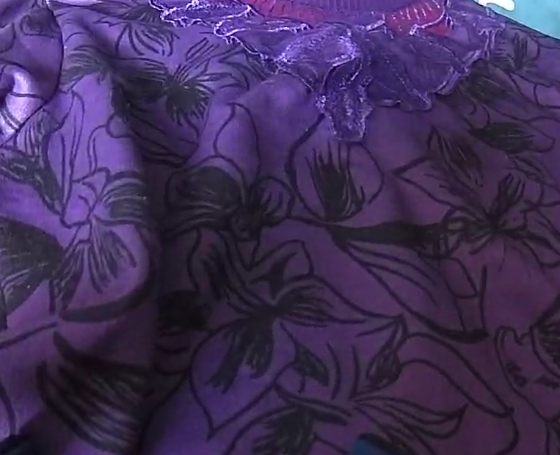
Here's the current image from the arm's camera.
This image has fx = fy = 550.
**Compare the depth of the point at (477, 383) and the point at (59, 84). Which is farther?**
the point at (59, 84)

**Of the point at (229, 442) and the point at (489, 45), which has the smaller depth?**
the point at (229, 442)

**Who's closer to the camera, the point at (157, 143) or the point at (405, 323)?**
the point at (405, 323)

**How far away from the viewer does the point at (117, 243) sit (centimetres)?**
18.2 centimeters

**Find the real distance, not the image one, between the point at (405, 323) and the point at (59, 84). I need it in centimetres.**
20.4 centimeters

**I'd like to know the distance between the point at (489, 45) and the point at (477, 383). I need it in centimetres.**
27.7 centimeters

